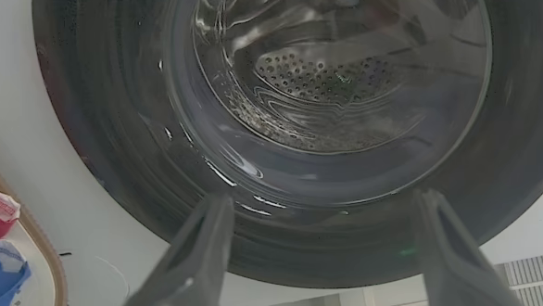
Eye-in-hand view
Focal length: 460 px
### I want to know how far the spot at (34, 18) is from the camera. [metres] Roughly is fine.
Estimated at 0.41 m.

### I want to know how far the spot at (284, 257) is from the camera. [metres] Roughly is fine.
Estimated at 0.52 m.

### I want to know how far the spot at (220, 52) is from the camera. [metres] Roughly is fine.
Estimated at 0.48 m.

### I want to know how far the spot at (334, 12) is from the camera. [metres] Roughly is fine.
Estimated at 0.44 m.

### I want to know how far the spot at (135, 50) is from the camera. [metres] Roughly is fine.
Estimated at 0.44 m.

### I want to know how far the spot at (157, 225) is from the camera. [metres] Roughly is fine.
Estimated at 0.50 m.

